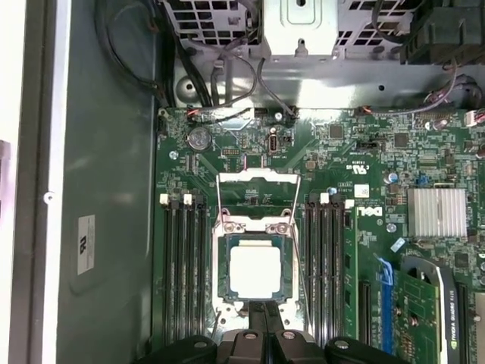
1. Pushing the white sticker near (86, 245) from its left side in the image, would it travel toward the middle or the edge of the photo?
the middle
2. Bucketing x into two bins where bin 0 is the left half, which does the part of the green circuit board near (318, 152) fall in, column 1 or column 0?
column 1
